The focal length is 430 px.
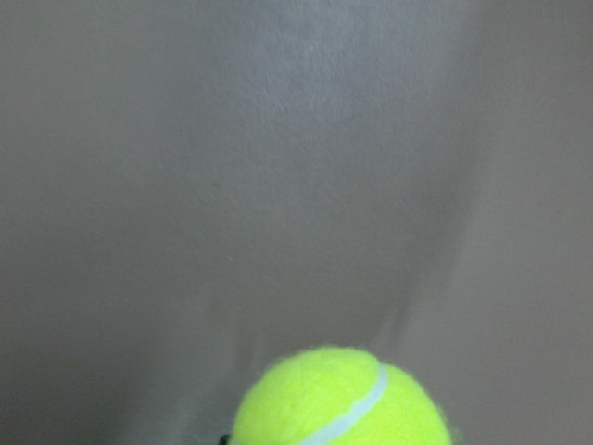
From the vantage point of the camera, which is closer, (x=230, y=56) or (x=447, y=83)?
(x=230, y=56)

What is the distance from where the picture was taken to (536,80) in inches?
8.15

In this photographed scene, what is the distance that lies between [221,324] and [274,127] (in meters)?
0.09

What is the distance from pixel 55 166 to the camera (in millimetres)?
165

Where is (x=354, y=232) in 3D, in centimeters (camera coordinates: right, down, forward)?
(2.6, 0.5, 19.1)

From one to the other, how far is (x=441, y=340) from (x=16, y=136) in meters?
0.20

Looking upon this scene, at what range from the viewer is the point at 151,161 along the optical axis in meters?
0.17

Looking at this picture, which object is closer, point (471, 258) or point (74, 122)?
point (74, 122)

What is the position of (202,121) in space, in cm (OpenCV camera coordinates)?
(-3.8, -4.1, 17.6)

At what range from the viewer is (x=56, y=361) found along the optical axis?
16.8cm

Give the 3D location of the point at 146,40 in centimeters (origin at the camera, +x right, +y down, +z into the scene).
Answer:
(-5.8, -7.2, 16.9)

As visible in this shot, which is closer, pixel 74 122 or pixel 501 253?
pixel 74 122

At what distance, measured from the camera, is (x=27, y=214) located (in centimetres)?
16.4

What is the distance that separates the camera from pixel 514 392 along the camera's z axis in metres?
0.21

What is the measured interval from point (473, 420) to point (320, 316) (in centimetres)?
9.4

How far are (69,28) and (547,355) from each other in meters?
0.26

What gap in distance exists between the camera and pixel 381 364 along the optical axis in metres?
0.12

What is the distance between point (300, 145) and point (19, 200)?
0.11m

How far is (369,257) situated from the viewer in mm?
193

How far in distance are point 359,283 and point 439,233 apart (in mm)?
45

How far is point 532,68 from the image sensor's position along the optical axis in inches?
8.13
